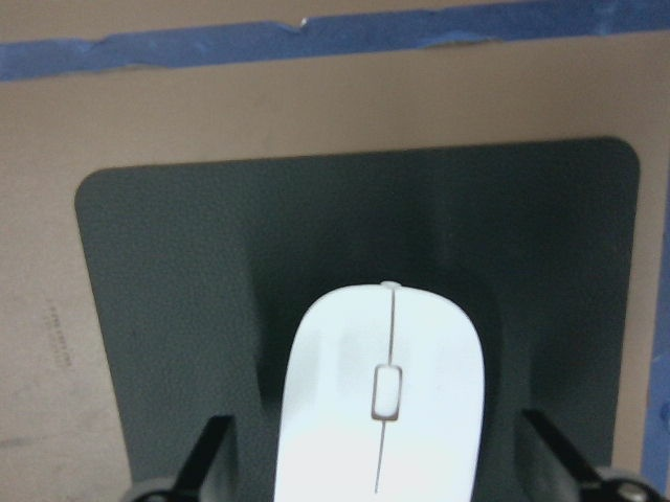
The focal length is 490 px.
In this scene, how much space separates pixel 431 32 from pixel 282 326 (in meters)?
0.10

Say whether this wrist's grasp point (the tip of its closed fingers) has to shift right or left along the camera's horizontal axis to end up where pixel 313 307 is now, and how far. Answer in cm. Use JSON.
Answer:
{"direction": "left", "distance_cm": 1.8}

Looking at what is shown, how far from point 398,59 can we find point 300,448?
0.369 feet

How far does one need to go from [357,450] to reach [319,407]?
0.056 feet

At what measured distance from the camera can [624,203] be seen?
0.14 m

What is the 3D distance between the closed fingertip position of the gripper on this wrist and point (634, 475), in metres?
0.09

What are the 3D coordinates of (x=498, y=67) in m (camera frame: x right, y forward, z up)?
(0.044, 0.134, 0.051)

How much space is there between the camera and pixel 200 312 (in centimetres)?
15.2

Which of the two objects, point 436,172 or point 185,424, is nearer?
point 436,172

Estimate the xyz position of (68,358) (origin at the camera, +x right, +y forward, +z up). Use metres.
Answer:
(-0.086, 0.156, -0.034)

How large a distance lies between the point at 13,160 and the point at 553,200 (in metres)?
0.16

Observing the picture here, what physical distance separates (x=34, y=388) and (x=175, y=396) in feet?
0.15

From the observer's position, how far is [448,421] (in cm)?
13.8

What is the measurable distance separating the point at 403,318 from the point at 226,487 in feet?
0.22

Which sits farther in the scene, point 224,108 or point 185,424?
point 185,424

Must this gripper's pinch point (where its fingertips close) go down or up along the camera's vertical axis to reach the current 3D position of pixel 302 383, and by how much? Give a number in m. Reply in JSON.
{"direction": "up", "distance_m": 0.021}

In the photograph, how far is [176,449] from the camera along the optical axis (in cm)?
16.5

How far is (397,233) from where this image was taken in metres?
0.15

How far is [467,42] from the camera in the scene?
13.2cm

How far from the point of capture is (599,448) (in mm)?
165

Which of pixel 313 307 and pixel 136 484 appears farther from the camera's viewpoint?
pixel 136 484

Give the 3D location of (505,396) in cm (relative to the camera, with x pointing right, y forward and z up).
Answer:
(5.5, 16.0, -4.8)

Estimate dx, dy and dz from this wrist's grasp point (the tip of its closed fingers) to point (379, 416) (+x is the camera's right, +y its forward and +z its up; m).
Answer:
(0.000, -0.023, 0.011)

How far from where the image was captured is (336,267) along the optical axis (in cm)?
14.9

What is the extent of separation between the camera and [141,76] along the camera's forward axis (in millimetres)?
134
